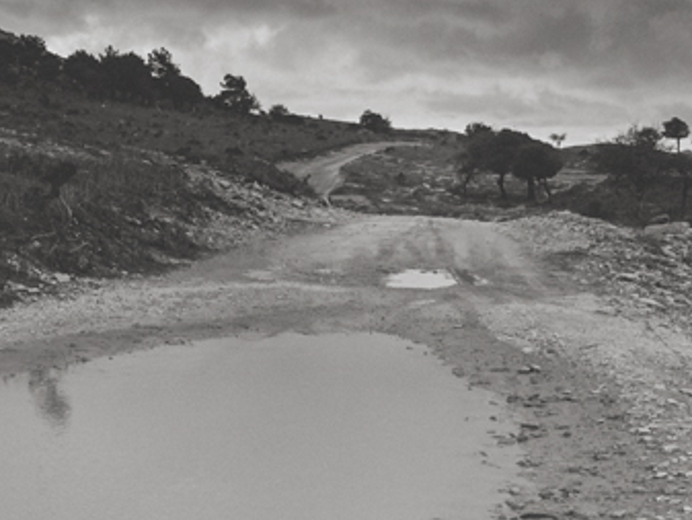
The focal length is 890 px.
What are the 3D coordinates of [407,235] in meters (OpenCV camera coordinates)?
(2.17, -0.89, 32.83)

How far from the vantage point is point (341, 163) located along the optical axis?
74175mm

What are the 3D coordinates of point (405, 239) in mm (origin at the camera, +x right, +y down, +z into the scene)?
(2022, -718, 31642)

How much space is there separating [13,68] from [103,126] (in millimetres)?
24885

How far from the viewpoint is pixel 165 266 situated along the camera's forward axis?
2475 cm

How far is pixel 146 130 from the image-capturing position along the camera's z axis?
60894 millimetres

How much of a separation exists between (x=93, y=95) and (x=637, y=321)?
6569 centimetres

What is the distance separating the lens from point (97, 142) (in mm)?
45559

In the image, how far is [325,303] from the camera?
2126cm

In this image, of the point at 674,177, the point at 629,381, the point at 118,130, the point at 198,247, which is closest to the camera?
the point at 629,381

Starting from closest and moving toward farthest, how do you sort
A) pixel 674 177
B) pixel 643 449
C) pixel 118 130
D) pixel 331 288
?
pixel 643 449 → pixel 331 288 → pixel 118 130 → pixel 674 177

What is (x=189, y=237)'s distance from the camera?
1105 inches

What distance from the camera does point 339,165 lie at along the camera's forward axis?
72.3 meters

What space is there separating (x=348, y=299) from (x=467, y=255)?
795cm

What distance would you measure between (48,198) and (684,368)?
56.2 ft

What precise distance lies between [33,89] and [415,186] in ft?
102

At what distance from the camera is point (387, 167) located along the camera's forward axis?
74.3m

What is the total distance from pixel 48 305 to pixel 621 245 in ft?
64.7

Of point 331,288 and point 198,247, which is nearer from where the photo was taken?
point 331,288

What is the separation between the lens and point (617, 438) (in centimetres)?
1201

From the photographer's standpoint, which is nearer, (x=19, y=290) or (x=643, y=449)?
(x=643, y=449)

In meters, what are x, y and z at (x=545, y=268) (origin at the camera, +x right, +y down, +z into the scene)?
(5.81, 0.25, 26.93)

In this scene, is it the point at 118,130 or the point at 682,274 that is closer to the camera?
the point at 682,274
